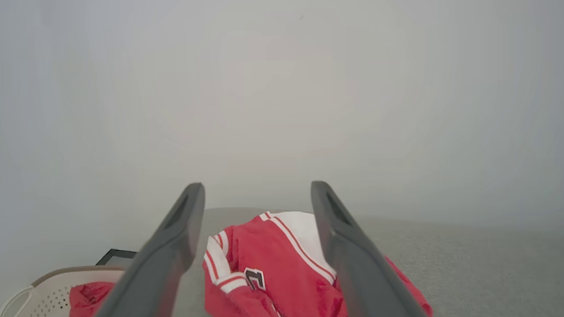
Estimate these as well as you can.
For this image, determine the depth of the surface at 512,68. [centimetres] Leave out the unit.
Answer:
52
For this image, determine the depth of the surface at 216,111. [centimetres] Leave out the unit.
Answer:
58
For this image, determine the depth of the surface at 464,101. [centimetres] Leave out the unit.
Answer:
55
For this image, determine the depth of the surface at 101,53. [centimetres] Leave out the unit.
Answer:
53
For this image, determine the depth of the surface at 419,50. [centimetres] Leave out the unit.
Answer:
51
